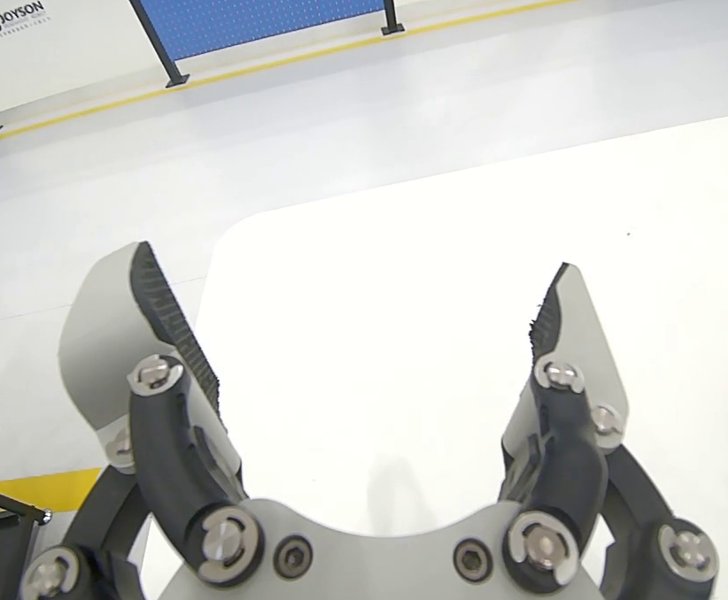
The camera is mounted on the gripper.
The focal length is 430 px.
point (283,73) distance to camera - 2.415 meters.
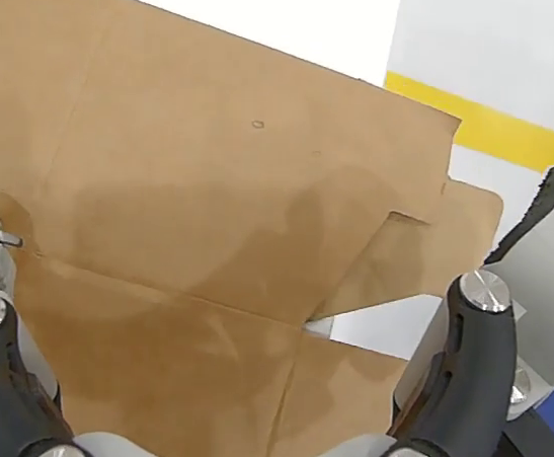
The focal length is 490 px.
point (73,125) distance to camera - 0.133 meters.
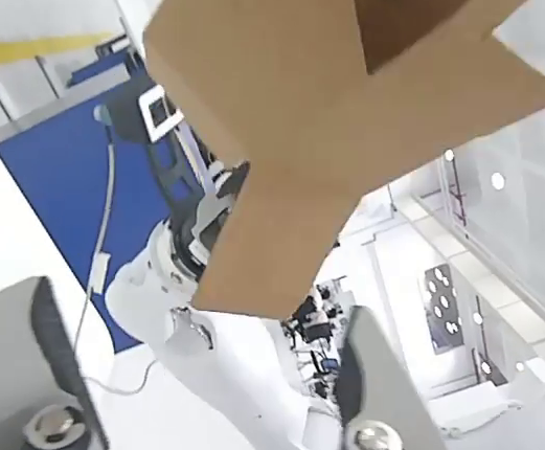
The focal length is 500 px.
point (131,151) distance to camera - 1.129 meters.
